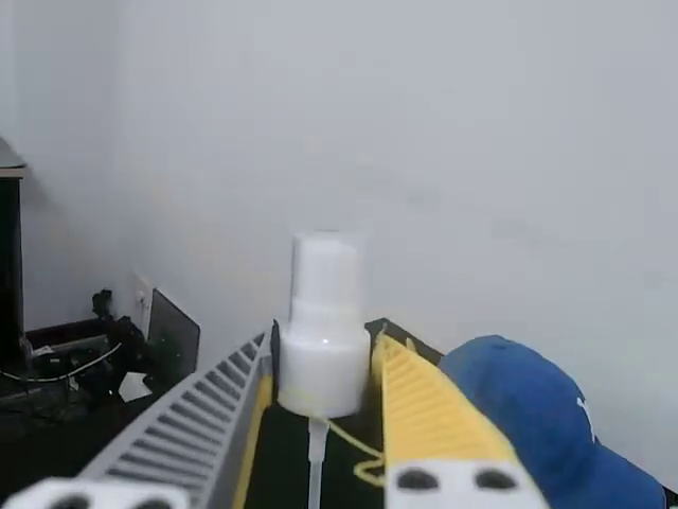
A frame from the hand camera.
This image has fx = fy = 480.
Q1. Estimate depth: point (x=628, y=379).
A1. ~22.4 inches

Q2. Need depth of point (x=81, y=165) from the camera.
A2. ~61.0 inches

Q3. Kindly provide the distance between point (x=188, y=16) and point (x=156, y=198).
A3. ~18.3 inches

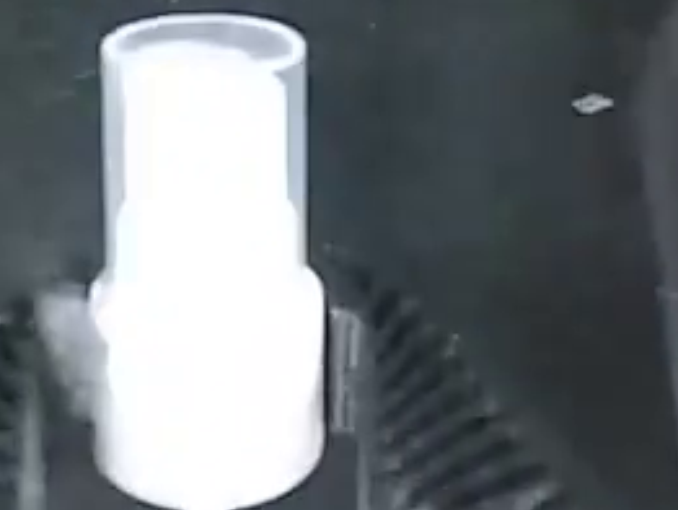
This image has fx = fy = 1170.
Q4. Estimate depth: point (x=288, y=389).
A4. ~4.8 inches

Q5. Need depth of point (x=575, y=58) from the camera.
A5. ~5.5 inches

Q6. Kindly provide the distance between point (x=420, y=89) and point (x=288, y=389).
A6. ~1.7 inches

